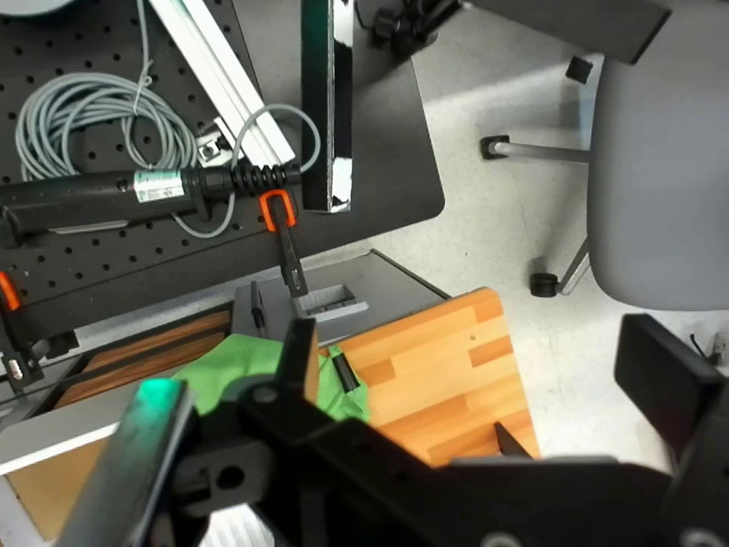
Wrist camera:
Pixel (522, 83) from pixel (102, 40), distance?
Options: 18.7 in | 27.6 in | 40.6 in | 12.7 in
40.6 in
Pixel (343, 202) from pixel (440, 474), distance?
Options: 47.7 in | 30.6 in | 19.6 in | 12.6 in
19.6 in
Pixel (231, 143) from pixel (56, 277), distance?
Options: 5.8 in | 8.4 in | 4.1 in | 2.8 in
8.4 in
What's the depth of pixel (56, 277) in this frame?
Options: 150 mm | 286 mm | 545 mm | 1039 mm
545 mm
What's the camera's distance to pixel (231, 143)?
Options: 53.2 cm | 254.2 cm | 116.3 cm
53.2 cm
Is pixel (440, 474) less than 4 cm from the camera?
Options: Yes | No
No
